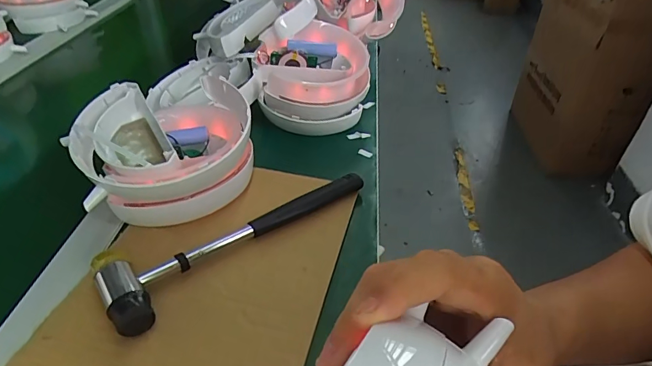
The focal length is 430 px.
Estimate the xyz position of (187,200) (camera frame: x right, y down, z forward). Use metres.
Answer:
(-0.128, 0.017, 0.392)

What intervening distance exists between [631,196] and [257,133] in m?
1.47

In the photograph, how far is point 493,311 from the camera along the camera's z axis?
0.19 metres

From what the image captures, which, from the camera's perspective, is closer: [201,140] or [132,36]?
[201,140]

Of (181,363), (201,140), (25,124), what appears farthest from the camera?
(25,124)

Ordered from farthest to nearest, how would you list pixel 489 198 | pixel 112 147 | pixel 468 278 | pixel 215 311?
pixel 489 198 > pixel 112 147 > pixel 215 311 > pixel 468 278

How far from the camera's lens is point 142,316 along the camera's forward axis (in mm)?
312

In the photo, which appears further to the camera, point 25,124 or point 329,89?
point 25,124

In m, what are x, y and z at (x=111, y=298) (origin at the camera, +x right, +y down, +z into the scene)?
(-0.160, 0.086, 0.317)

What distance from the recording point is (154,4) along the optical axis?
1.21 m

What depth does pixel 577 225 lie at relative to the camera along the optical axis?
1545 mm

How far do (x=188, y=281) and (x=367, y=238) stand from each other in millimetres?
168

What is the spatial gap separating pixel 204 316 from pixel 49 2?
2.822 ft

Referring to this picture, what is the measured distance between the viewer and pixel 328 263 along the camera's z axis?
1.232 ft

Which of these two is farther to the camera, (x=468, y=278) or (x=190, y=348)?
(x=190, y=348)

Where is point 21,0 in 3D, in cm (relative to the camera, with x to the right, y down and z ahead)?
(-61.3, -36.9, 85.7)

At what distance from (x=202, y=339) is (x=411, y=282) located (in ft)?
0.69

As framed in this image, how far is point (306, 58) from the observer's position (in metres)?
0.56

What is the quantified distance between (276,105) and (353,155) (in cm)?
11.3

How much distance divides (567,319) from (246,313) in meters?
0.22

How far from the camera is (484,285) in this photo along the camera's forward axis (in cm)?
18.4

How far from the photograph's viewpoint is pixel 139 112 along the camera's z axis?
45.3 cm

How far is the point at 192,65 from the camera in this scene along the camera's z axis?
0.62 m
